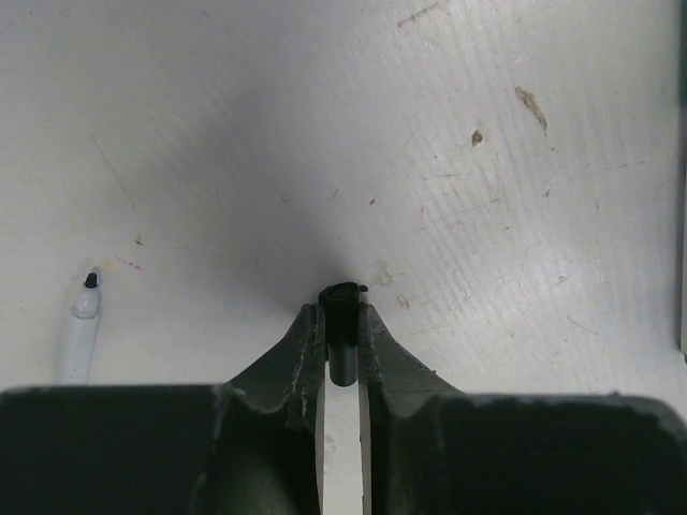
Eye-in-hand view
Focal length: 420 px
By my estimate, the spot at (580, 156) is 0.122 m from the camera.
The spot at (43, 33) appears at a camera distance of 0.106 m.
The estimated depth of the spot at (308, 344) from the camera is 0.101 m.
